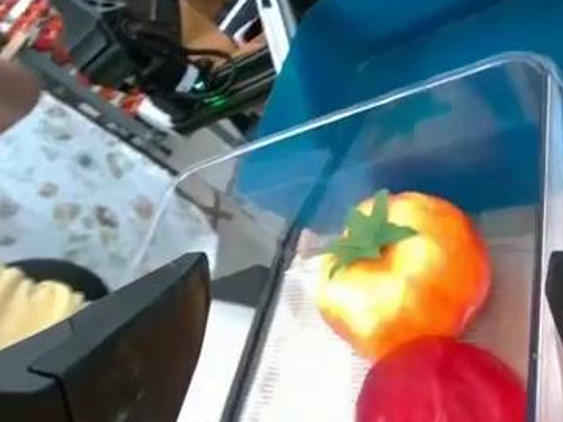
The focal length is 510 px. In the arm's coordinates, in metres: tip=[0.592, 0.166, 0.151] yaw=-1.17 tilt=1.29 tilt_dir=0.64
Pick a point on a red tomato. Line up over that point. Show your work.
Red tomato: pixel (443, 396)
Where the gripper would land: (533, 407)
Offset right in the picture ≈ -0.027 m
Offset up in the picture ≈ 0.009 m
Picture right, in the arm's axes = (cos(yaw), sin(yaw)) = (cos(-1.17), sin(-1.17)) = (0.390, -0.921)
Picture up, in the arm's axes = (-sin(yaw), cos(yaw)) = (0.921, 0.390)
Move = offset right × picture right + offset up × picture up = -0.027 × (0.390, -0.921) + 0.009 × (0.921, 0.390) = (-0.002, 0.028) m
Goal = tip + move = (0.592, 0.166) + (-0.002, 0.028) = (0.590, 0.194) m
Distance to move = √((-0.002)² + 0.028²) = 0.028 m
Already lined up (within 0.02 m)? 0.028 ≥ 0.02, so no
